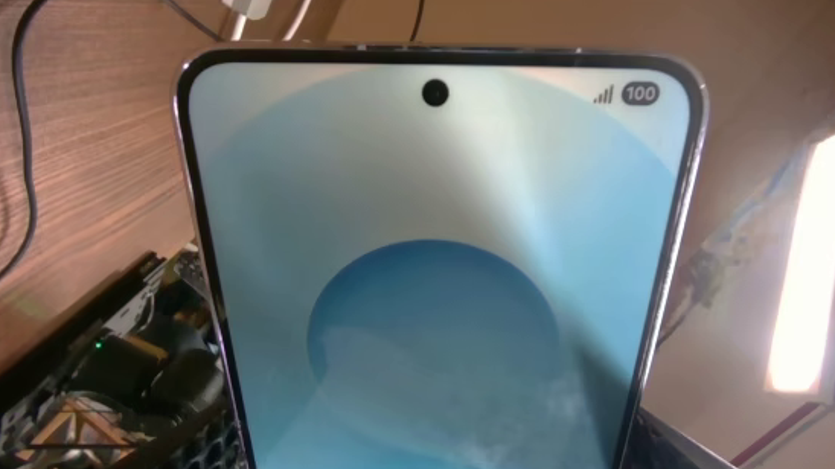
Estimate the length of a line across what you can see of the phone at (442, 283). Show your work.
Actual size ≈ 7.0 cm
Endpoints: (207, 283), (666, 283)
Size in the image = 666 - 207 = 459 px
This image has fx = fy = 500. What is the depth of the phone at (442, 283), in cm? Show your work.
Depth = focal length * actual size / size in the image = 500 * 7.0 / 459 = 7.6 cm
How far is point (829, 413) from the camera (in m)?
2.430
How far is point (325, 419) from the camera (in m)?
0.086
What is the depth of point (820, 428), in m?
2.452
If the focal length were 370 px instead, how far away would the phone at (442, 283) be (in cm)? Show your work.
Depth = focal length * actual size / size in the image = 370 * 7.0 / 459 = 5.6 cm
